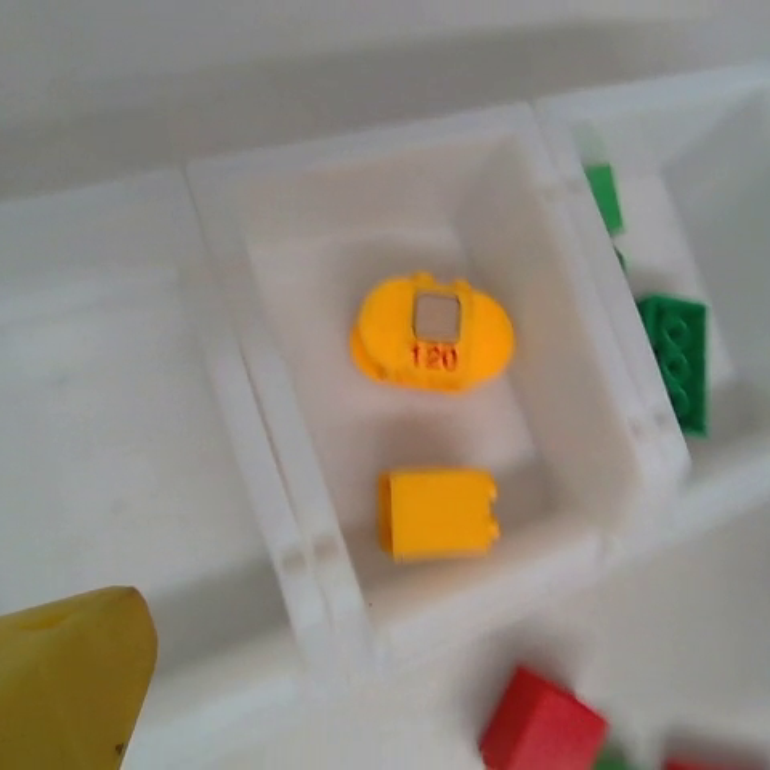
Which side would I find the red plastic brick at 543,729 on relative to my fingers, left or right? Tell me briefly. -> The red plastic brick at 543,729? right.
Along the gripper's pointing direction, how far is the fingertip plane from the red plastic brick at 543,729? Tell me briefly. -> 92 mm from the fingertips.
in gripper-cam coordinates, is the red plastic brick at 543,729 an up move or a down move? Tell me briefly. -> The gripper should go down.
